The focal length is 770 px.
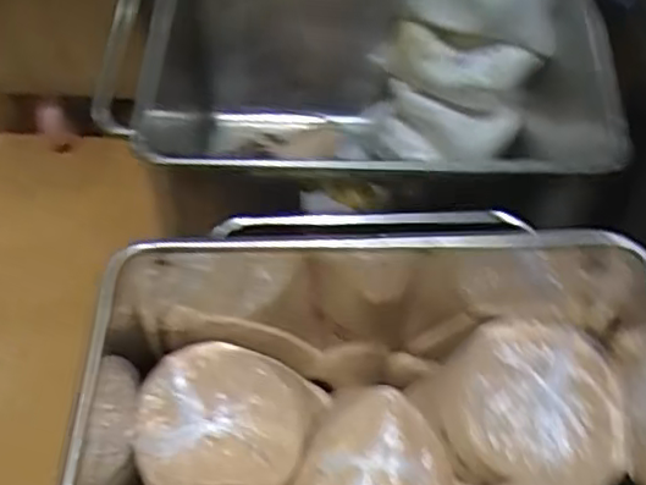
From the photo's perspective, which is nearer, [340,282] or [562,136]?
[340,282]

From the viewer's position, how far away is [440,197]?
1057 millimetres

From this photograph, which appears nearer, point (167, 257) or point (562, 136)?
point (167, 257)

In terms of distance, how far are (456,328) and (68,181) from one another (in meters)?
1.112

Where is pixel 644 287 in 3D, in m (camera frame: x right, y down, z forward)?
(0.407, 0.057, 0.985)

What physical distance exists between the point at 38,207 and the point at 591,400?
1385 millimetres

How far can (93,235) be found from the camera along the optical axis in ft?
5.868

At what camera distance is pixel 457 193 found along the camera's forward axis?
3.431ft

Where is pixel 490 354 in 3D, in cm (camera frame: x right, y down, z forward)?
(22.7, 15.2, 104.9)

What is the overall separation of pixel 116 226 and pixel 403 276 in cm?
80.9

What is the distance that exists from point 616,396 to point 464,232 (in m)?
0.298

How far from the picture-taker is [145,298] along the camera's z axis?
106.7 centimetres

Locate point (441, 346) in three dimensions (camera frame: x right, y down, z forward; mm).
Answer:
(178, 156, 1162)

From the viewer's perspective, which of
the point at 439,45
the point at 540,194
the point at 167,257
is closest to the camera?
the point at 167,257

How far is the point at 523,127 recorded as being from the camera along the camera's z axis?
1.501 m

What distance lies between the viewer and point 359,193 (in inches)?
42.11

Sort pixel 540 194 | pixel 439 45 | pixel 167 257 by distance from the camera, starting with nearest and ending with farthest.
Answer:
pixel 167 257 → pixel 540 194 → pixel 439 45

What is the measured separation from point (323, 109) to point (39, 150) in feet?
2.367

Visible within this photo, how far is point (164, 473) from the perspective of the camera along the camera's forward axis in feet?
3.212

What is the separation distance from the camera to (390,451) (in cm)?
104.4

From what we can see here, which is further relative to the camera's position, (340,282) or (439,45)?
(439,45)

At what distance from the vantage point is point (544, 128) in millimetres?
1509

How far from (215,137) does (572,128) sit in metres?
0.759
